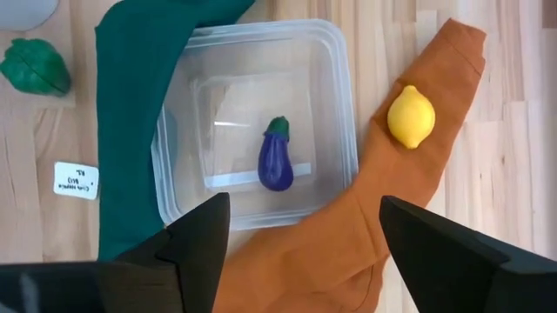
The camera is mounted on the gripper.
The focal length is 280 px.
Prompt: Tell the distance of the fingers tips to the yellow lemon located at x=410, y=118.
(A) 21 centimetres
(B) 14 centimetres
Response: (A) 21 centimetres

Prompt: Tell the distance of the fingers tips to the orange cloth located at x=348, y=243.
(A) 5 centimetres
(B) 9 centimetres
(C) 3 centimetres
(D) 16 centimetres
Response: (D) 16 centimetres

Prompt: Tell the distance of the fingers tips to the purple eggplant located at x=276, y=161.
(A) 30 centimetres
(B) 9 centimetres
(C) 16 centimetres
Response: (C) 16 centimetres

